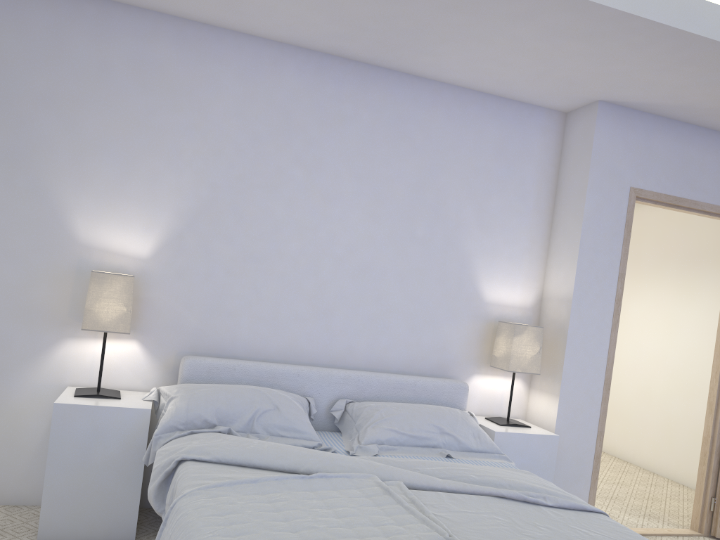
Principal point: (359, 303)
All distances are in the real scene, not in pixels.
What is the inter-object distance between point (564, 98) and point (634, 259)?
3.01 meters

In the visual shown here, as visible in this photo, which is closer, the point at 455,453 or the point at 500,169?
the point at 455,453

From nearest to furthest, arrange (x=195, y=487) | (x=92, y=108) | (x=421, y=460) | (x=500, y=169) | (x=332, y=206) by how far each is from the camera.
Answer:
(x=195, y=487), (x=421, y=460), (x=92, y=108), (x=332, y=206), (x=500, y=169)

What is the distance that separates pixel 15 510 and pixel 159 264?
4.44 ft

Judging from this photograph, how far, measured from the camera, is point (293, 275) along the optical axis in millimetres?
3372

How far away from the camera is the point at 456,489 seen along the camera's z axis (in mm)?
2371

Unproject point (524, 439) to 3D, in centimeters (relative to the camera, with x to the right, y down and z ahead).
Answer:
(89, 74, 337)

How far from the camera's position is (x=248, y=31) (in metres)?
3.20

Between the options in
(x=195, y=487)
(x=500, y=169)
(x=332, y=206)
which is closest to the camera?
(x=195, y=487)

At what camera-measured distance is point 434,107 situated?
3.56 metres

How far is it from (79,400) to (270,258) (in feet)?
3.82

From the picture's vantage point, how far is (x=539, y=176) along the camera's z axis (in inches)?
149

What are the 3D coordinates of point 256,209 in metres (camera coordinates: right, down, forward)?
(-0.55, -0.50, 3.30)

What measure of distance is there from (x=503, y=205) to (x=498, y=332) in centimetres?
76

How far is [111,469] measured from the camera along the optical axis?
276 cm

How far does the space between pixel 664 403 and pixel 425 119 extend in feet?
11.8

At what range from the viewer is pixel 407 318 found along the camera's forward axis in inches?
141

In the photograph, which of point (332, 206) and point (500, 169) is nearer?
point (332, 206)

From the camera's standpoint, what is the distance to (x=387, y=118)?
3485mm

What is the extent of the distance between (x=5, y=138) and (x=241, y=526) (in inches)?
89.6

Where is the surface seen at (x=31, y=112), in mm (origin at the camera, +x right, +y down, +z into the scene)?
(-1561, -910, 2963)

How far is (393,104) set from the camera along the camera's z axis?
3.49 metres

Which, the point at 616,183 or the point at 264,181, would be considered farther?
the point at 616,183
